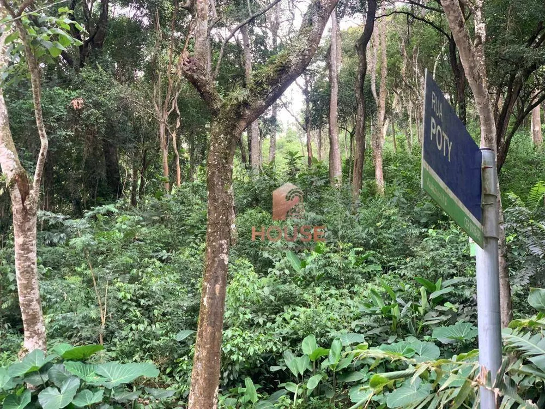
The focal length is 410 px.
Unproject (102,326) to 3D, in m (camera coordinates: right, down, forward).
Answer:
(-2.03, 1.46, 4.87)

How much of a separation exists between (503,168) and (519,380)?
11.2 metres

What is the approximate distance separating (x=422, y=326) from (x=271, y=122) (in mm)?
13426

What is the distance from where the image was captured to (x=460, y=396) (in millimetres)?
2119

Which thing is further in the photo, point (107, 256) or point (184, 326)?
point (107, 256)

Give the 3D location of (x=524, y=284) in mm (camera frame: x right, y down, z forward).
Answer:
(2416, 772, 3912)

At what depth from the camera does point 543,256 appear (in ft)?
12.0

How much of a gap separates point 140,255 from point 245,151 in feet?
40.4

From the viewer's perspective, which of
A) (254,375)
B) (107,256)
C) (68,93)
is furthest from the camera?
(68,93)

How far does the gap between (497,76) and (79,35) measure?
12.0 meters

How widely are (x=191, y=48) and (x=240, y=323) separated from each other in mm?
10435

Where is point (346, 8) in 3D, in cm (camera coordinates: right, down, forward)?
(190, -505, 1050)

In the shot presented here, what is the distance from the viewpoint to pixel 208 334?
3.47m

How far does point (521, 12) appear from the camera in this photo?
8.36 m

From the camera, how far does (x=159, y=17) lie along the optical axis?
12.9m

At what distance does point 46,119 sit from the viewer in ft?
31.3

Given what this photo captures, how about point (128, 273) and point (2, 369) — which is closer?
point (2, 369)

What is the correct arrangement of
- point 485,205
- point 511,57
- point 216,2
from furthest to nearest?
point 216,2 → point 511,57 → point 485,205

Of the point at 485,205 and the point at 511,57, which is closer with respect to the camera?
the point at 485,205

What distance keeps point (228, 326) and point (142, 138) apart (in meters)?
10.5

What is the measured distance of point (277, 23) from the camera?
16.5 meters

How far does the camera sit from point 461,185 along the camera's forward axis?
4.10 feet

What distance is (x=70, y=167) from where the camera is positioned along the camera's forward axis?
12273 mm
